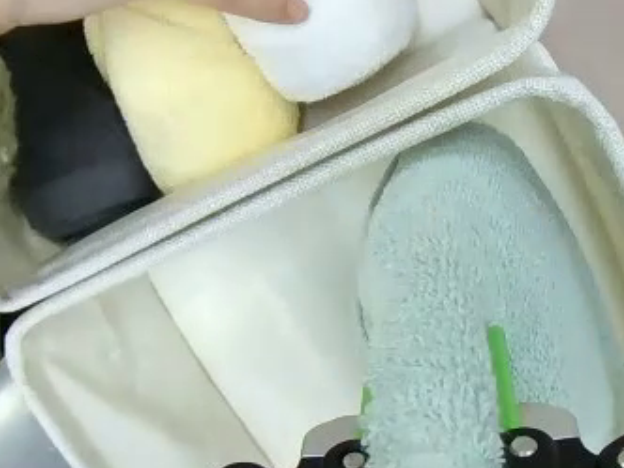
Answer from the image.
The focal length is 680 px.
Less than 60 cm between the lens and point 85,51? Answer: yes
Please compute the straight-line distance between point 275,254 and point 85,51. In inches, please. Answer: 6.2 in
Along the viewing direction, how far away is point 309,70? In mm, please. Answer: 282 mm
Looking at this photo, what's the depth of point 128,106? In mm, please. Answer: 297 mm
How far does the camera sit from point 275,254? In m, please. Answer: 0.396 m
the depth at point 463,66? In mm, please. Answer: 218 mm
